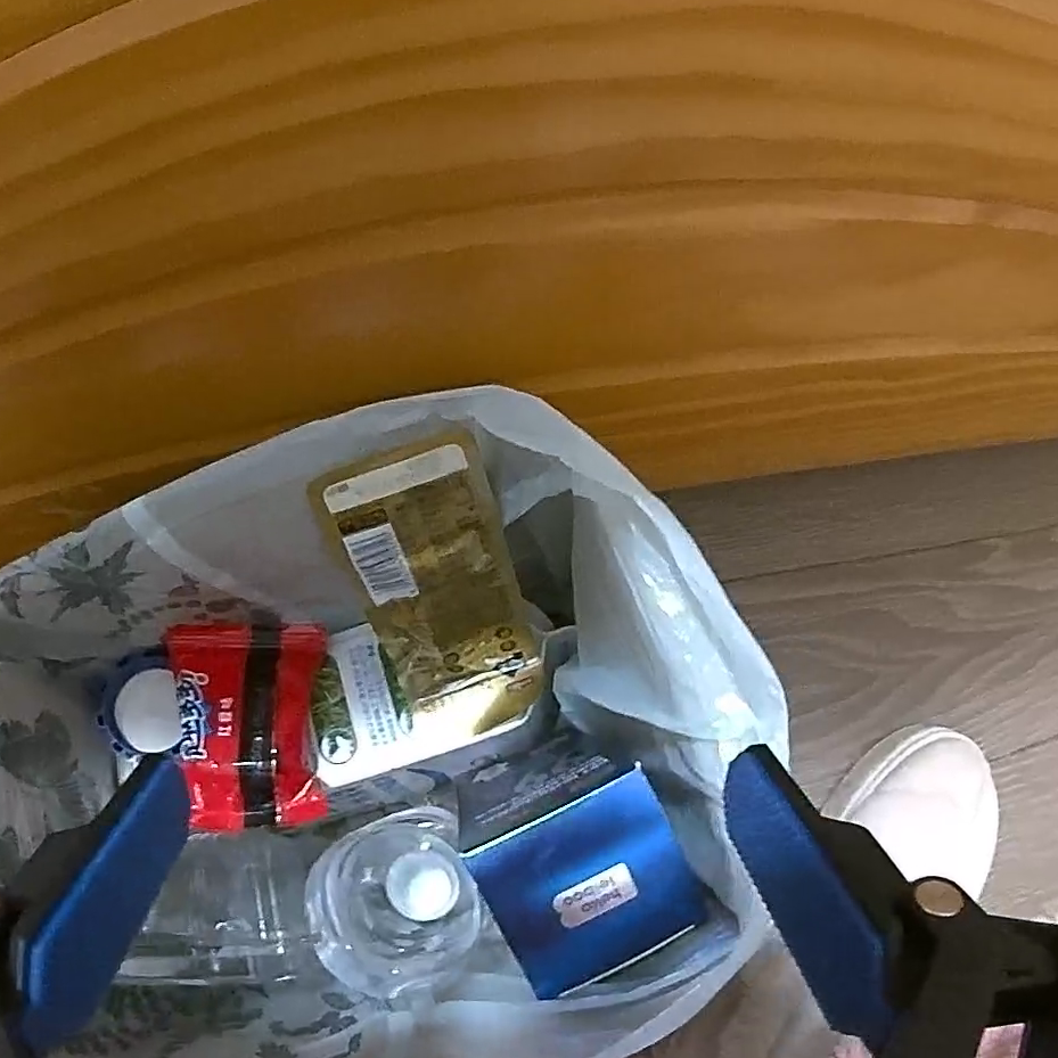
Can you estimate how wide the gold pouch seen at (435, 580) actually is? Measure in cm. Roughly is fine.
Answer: 6 cm.
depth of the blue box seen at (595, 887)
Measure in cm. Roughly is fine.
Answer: 19 cm.
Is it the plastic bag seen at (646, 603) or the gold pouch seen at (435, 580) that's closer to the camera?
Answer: The plastic bag.
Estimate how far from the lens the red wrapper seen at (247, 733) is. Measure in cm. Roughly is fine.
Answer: 27 cm.
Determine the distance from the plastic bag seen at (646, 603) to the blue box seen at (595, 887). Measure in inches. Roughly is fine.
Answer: 3 in.
